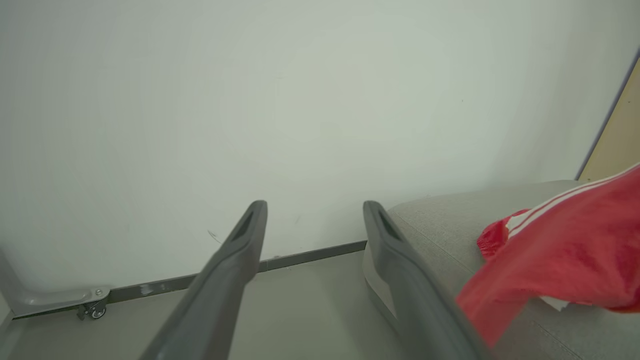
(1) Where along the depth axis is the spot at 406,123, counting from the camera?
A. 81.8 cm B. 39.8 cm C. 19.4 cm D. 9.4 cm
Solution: A.
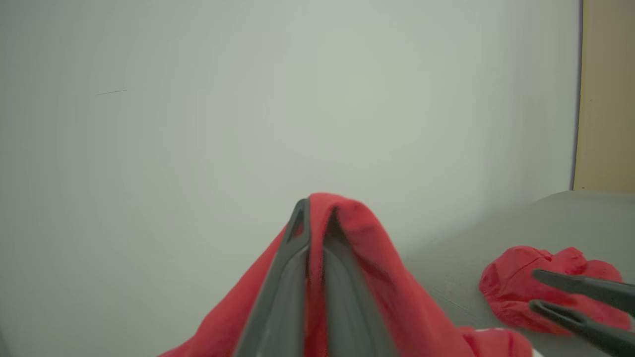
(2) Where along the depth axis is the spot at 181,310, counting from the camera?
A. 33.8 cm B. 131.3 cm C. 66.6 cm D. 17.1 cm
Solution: C.
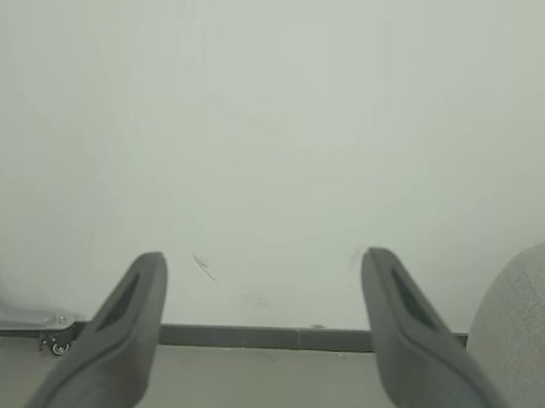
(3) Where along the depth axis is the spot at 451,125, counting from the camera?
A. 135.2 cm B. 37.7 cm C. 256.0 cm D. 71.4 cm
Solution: D.
